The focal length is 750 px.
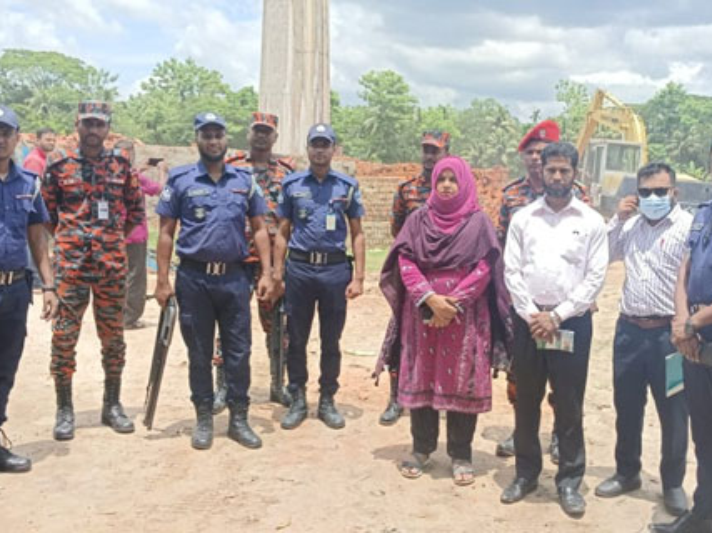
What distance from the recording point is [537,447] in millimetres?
4220

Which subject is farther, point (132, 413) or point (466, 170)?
point (132, 413)

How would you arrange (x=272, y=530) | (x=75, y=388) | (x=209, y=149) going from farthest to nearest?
1. (x=75, y=388)
2. (x=209, y=149)
3. (x=272, y=530)

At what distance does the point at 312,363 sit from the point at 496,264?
3112 millimetres

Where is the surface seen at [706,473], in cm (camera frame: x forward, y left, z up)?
(375, -173, -103)

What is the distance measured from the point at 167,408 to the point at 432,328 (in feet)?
7.95

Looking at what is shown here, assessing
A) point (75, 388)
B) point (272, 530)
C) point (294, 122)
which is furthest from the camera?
point (294, 122)

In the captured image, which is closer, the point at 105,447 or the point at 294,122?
the point at 105,447

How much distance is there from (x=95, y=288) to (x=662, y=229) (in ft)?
11.3

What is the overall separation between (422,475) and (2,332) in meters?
2.58

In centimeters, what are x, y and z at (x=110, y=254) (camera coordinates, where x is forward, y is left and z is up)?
(483, 159, 8)

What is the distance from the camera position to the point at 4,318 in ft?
13.7

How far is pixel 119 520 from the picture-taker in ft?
12.3

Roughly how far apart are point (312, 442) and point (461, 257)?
5.59 feet

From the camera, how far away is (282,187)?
5.32m

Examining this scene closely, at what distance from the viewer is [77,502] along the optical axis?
13.0 ft

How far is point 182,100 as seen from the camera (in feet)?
179

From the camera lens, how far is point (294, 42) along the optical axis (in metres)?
8.50

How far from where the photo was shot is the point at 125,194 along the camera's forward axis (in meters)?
5.04

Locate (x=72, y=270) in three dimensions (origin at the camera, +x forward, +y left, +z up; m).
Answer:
(4.74, 1.80, -0.03)

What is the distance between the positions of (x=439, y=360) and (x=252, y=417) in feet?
5.92

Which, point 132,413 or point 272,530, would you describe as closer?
point 272,530

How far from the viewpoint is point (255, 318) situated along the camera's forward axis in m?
8.65
